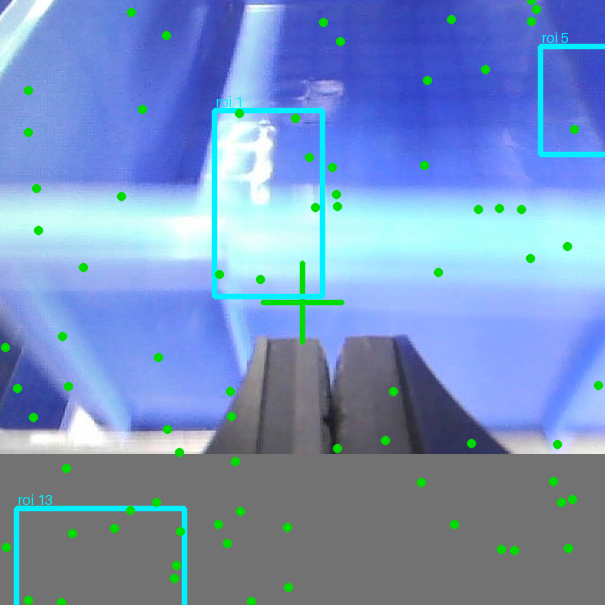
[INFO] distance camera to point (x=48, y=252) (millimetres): 192
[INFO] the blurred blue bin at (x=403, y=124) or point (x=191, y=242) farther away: blurred blue bin at (x=403, y=124)
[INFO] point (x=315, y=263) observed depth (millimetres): 185
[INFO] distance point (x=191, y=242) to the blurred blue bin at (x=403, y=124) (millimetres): 322
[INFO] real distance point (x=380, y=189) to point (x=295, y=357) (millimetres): 333
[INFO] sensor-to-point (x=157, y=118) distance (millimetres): 405
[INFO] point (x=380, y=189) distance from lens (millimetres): 427
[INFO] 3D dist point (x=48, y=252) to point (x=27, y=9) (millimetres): 139
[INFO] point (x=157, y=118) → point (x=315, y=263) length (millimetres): 255
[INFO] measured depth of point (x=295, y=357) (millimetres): 102
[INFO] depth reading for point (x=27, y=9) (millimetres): 274
